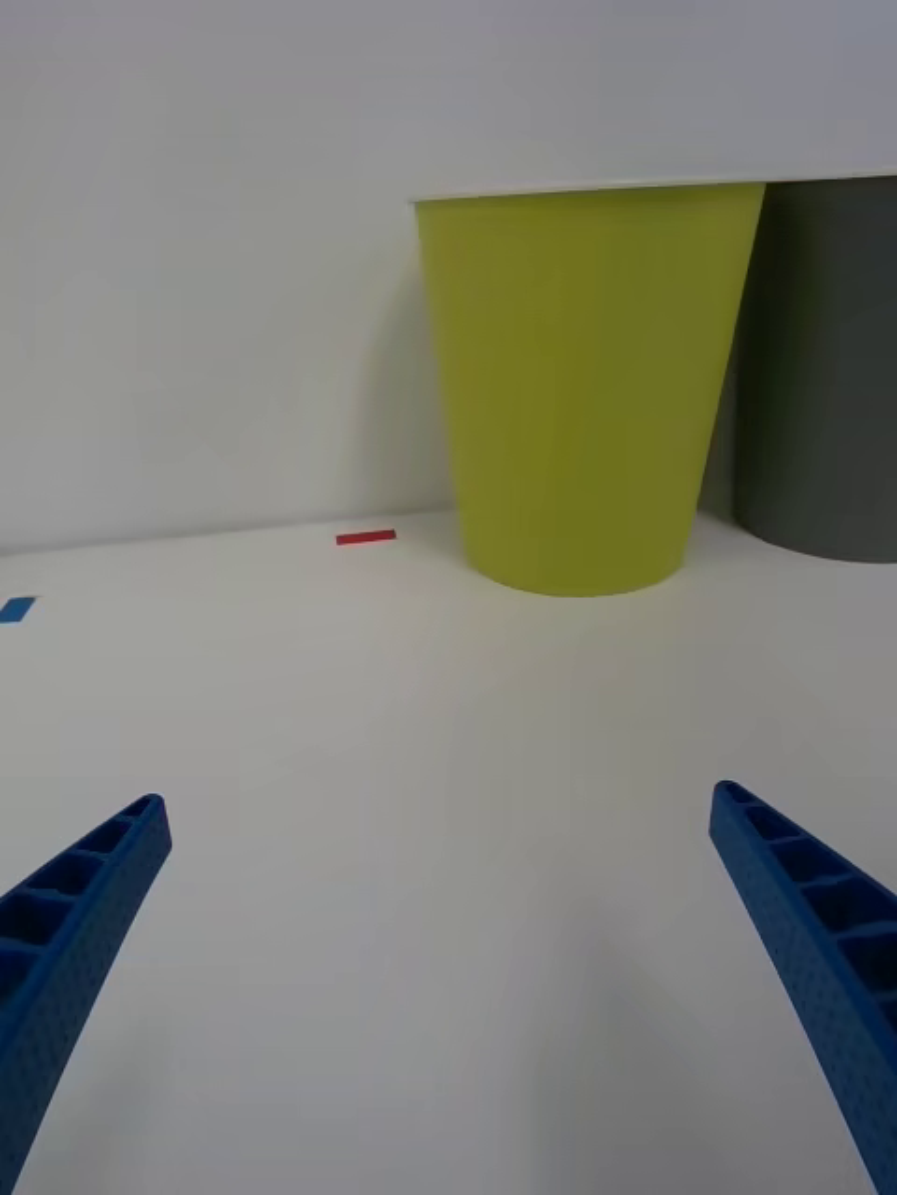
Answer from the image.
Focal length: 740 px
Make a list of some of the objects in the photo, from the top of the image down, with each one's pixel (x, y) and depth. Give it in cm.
- yellow-green bucket: [583, 338], 38.0 cm
- dark gray bucket: [817, 398], 45.5 cm
- red tape strip: [354, 538], 57.2 cm

